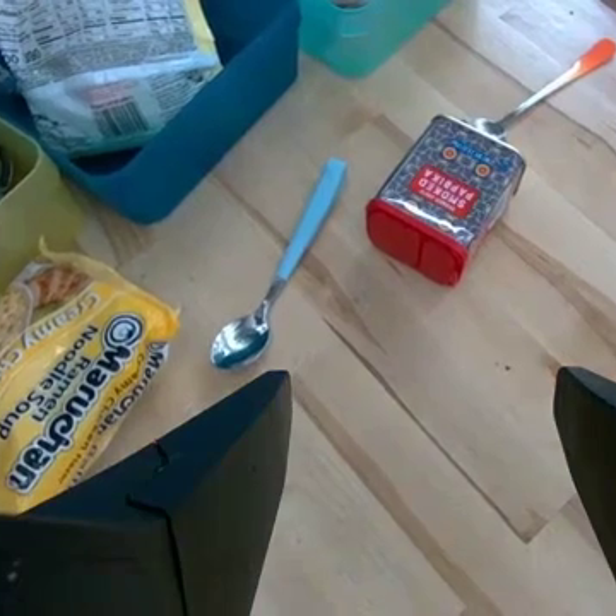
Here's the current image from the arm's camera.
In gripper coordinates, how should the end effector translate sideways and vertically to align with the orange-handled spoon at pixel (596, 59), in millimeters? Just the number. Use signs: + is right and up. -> +150, +82
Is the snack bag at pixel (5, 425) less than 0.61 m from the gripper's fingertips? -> Yes
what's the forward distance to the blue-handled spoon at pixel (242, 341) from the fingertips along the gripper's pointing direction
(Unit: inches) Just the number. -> 7.7
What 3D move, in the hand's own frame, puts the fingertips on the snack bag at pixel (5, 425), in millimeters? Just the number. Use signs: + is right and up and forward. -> -196, -96, +137
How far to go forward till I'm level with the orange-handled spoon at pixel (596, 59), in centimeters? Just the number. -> 36.1
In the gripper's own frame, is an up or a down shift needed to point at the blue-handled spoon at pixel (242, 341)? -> down
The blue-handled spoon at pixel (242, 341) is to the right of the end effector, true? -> No
